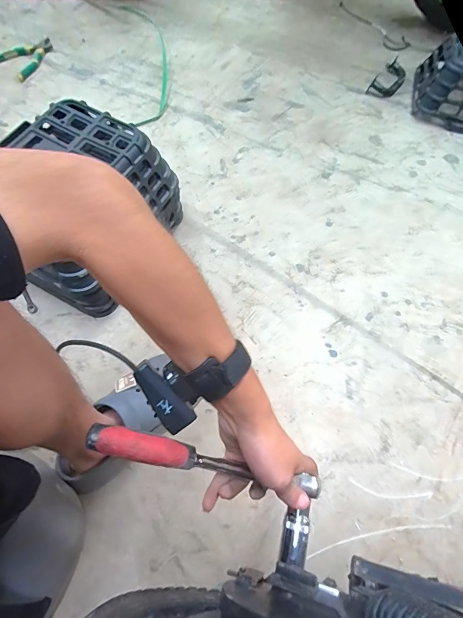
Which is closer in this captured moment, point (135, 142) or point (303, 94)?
point (135, 142)

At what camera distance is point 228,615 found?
0.30 metres

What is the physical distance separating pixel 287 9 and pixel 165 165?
0.98 metres

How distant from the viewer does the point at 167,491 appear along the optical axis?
1.811 feet

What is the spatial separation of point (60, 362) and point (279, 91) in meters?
0.98

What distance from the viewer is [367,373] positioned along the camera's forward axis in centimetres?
63.3

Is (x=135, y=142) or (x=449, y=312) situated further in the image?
(x=449, y=312)

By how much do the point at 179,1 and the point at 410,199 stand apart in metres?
1.02

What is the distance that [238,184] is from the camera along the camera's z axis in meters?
0.83

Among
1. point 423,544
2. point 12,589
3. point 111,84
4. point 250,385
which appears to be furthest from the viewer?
point 111,84

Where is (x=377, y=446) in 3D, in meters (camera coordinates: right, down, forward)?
(0.247, 0.233, 0.580)

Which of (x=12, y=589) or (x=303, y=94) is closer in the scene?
(x=12, y=589)

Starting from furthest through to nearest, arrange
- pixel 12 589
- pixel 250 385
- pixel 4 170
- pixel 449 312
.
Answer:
pixel 449 312 → pixel 12 589 → pixel 250 385 → pixel 4 170

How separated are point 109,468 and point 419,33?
1526mm

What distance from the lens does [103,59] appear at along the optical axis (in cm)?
99.3

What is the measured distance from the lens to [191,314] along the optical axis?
0.837 feet

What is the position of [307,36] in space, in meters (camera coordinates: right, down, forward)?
(0.239, -0.854, 1.075)

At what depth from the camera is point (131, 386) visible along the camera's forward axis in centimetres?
55.1

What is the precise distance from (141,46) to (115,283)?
111.3cm

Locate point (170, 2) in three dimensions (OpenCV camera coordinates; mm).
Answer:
(-204, -1019, 1141)

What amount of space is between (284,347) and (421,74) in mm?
911

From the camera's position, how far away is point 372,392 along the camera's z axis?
618 mm

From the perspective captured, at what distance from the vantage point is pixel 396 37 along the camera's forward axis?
1.10 meters
